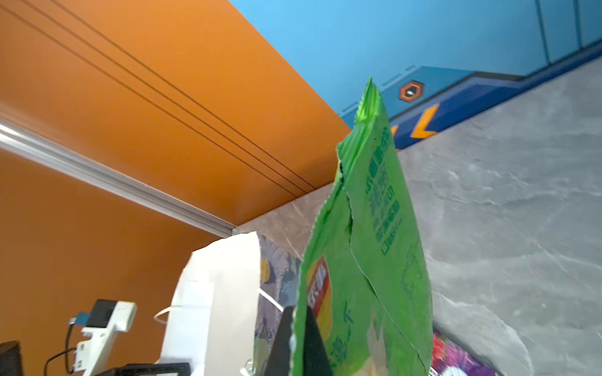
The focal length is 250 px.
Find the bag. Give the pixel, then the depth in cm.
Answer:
[218,295], 38.2 cm

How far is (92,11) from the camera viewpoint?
38.0 centimetres

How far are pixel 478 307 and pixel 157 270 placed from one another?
0.783 meters

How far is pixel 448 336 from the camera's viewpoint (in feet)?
1.247

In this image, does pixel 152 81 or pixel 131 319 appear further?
pixel 152 81

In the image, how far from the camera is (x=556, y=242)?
0.340 m

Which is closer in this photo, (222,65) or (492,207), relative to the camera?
(492,207)

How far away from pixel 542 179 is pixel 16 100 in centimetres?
98.6

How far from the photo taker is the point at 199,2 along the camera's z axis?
36.4cm

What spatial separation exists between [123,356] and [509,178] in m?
0.908

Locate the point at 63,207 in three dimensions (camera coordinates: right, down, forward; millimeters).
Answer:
(-608, 47, 643)

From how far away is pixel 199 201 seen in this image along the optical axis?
2.762 ft

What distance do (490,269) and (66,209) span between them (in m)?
0.917

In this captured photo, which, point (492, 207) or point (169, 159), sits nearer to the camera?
point (492, 207)

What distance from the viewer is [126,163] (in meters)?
0.689

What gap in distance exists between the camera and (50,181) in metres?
0.637

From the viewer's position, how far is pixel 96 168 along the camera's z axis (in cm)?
69.4

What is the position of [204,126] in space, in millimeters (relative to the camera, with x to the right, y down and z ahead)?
(-218, -132, 566)
